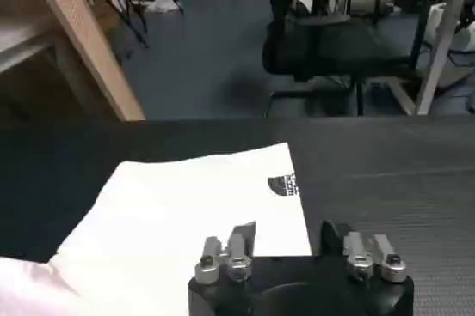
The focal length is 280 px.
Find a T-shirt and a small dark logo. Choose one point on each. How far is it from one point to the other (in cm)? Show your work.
T-shirt: at (189, 205), depth ≈ 25.4 cm
Small dark logo: at (283, 185), depth ≈ 26.4 cm
Difference across the image ≈ 8.7 cm
Depth difference = 26.4 - 25.4 = 1.0 cm
Straight-line distance = sqrt(difference across the image^2 + depth difference^2) = sqrt(8.7^2 + 1.0^2) = 8.8 cm
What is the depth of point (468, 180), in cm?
24.9
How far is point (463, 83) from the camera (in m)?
1.805
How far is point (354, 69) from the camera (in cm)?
128.0
